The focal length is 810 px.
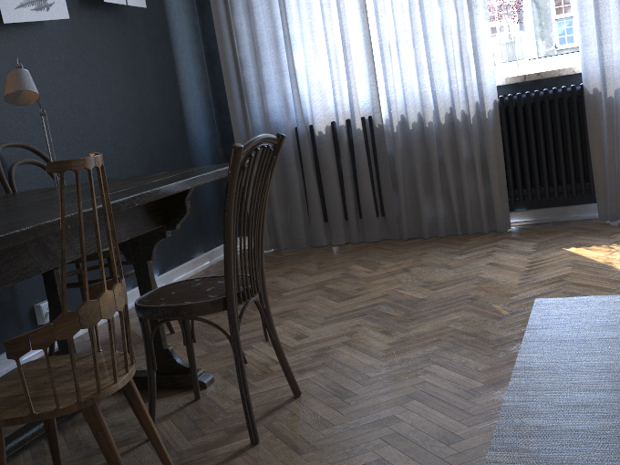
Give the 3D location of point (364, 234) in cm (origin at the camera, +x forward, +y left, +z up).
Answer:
(489, -33, -1)

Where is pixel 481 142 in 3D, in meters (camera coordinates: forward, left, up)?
(4.55, -0.95, 0.50)

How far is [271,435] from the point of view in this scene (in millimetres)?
2227

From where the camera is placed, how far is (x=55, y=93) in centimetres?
373

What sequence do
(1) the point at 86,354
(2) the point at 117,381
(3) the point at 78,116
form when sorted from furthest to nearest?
(3) the point at 78,116, (1) the point at 86,354, (2) the point at 117,381

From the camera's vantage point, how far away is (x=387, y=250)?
456cm

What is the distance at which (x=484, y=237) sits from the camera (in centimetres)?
449

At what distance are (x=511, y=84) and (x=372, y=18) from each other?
0.86 meters

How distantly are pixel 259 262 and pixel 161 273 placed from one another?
87.4 inches

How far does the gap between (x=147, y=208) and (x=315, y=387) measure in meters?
0.78

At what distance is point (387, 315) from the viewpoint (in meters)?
3.24

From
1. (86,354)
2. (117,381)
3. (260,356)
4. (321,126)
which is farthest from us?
(321,126)

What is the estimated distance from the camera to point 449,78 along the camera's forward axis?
4.47 metres

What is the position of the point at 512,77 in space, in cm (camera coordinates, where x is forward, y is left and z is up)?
(452, -111, 85)

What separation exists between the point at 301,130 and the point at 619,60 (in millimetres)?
1770

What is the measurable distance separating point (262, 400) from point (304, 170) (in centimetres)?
257

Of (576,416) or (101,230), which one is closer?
(576,416)

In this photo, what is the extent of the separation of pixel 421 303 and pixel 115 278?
6.17 feet

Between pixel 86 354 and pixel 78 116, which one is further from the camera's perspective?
pixel 78 116

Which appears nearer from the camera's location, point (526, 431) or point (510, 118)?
point (526, 431)

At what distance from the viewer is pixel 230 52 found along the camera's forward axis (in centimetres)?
492

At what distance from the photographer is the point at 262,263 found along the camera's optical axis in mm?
2373

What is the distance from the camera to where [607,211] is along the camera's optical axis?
14.4 ft
